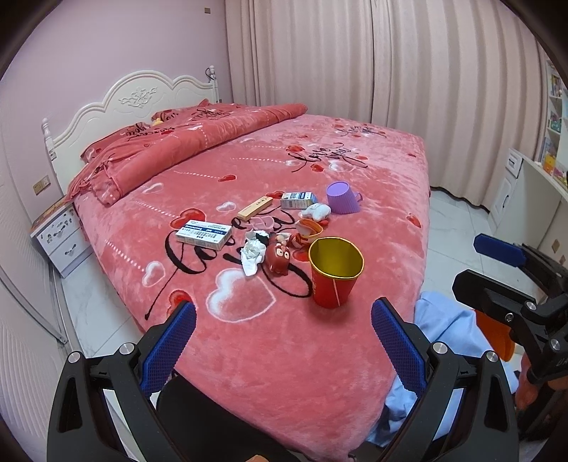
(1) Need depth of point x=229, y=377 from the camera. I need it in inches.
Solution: 9.1 in
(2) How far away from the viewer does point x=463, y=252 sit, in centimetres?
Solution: 104.9 cm
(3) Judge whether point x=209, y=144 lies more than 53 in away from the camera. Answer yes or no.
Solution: No
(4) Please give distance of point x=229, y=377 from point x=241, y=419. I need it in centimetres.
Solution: 6.0 cm
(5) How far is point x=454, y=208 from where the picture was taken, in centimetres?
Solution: 142.1 cm
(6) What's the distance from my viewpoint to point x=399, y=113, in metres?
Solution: 1.405 m
